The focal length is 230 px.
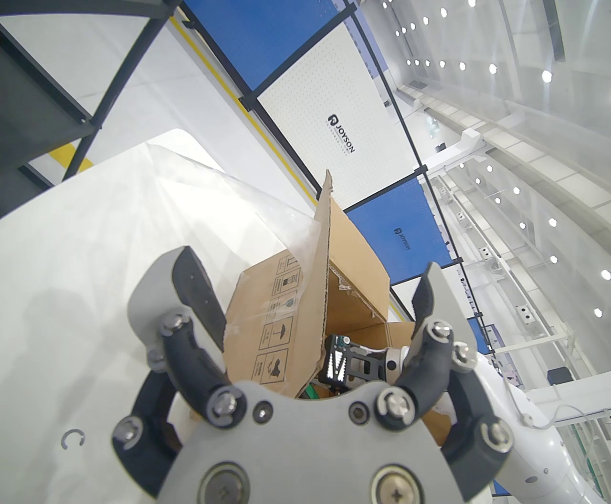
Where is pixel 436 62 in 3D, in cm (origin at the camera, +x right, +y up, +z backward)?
(301.5, 458.9, -519.1)

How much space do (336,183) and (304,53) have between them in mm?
1179

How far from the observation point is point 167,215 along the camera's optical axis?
0.349 metres

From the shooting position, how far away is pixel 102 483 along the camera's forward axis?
7.15 inches

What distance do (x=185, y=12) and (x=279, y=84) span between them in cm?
90.8

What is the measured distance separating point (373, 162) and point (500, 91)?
15.330ft

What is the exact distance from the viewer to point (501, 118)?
4.709 metres

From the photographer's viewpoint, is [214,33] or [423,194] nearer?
[214,33]

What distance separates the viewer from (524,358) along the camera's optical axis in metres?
4.636

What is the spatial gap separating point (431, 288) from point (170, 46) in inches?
90.39

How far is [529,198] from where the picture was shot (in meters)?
4.785

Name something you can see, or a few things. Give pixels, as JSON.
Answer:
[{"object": "clear plastic sheet", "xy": [229, 191]}]

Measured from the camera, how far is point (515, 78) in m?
3.912

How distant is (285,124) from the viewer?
215.3 cm

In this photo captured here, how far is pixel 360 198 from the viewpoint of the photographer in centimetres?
260.1

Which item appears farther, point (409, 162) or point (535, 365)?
point (535, 365)

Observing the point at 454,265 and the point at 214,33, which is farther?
the point at 454,265

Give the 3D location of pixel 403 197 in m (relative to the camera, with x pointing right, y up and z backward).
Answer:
(1.022, 0.600, -2.503)
